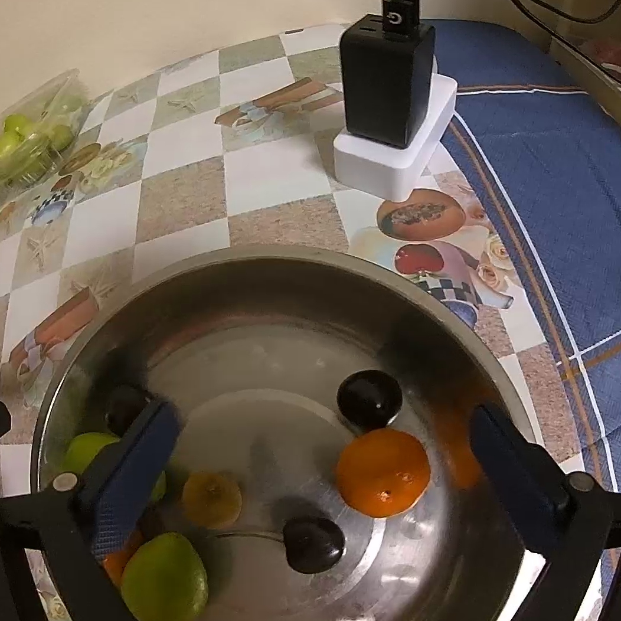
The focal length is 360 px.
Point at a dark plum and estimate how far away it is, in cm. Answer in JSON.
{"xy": [369, 400], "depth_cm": 14.0}
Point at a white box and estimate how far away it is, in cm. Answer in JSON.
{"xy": [380, 169], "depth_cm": 19.1}
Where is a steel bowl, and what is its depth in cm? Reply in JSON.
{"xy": [263, 267], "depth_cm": 16.5}
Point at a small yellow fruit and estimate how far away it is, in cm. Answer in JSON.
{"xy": [211, 497], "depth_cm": 13.0}
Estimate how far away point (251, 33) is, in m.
0.313
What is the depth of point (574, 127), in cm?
22.9
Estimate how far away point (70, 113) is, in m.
0.266
